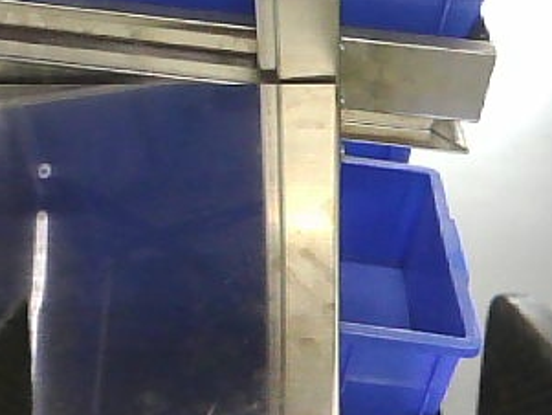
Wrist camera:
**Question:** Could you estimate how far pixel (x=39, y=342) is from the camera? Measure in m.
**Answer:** 0.441 metres or so.

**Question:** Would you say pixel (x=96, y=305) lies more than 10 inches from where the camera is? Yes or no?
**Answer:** yes

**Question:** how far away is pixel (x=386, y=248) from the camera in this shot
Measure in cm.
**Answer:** Looks like 128.5 centimetres.

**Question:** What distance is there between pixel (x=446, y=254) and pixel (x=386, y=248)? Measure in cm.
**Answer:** About 14.5 centimetres apart.

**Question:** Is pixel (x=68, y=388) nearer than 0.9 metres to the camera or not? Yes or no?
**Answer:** yes

